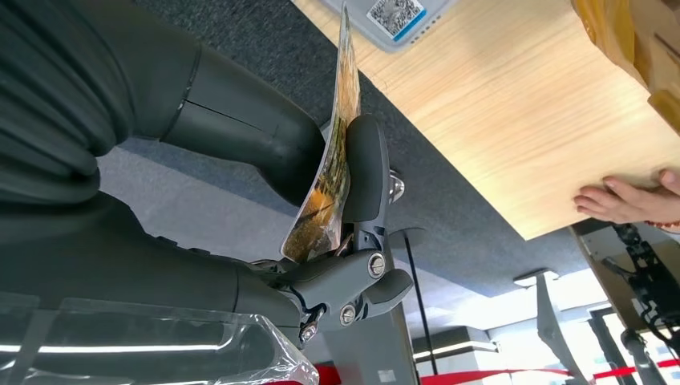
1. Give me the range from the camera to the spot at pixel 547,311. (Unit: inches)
Around 128.5 in
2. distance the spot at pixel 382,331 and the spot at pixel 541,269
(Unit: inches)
Around 118.5 in
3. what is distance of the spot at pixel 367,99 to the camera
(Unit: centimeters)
Around 126.7 cm
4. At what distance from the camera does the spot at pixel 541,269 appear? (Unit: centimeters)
Around 335.5 cm
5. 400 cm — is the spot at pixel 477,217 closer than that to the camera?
Yes
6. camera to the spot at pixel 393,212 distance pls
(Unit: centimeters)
Around 202.3 cm
